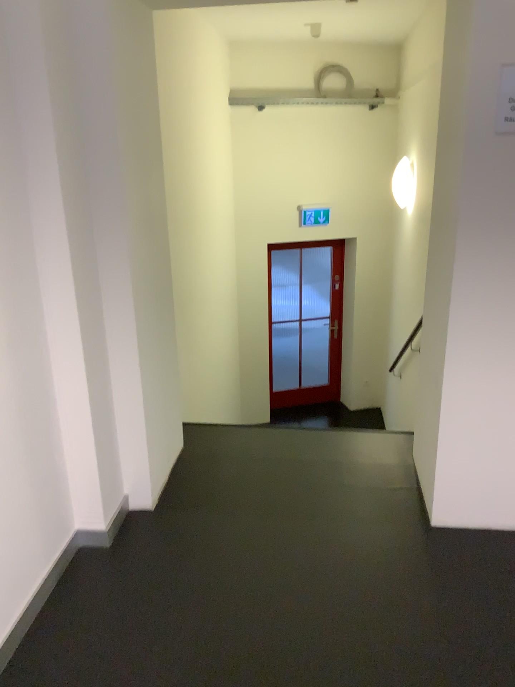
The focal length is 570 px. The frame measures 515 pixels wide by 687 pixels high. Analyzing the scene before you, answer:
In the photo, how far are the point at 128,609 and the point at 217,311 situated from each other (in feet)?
8.08

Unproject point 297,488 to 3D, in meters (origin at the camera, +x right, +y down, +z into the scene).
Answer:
(0.20, 0.73, 2.72)

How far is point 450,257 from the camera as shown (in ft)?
7.02

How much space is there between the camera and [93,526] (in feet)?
7.60

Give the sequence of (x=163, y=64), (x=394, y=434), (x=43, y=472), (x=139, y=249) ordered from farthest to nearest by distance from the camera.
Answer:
1. (x=163, y=64)
2. (x=394, y=434)
3. (x=139, y=249)
4. (x=43, y=472)

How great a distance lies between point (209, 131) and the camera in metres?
4.05

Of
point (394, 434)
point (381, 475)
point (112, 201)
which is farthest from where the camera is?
point (394, 434)

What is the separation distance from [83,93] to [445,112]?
1.38 meters

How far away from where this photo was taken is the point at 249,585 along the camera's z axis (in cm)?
213

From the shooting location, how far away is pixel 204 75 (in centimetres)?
392

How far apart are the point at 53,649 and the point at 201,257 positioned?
9.12 ft

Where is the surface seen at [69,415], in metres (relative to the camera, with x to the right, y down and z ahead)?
(-0.71, 0.30, 2.17)

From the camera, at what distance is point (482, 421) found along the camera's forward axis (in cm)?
226

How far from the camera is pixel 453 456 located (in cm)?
233

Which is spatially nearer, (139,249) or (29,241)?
(29,241)

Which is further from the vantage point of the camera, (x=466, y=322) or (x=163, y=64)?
(x=163, y=64)

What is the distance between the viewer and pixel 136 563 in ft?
7.37

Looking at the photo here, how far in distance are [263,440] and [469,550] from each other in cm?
127

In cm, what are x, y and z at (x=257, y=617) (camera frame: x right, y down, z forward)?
(0, 98, 198)

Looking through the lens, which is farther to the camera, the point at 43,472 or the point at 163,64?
the point at 163,64

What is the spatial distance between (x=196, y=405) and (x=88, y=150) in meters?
2.40

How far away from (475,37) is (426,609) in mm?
1954

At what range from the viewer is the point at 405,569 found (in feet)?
7.21
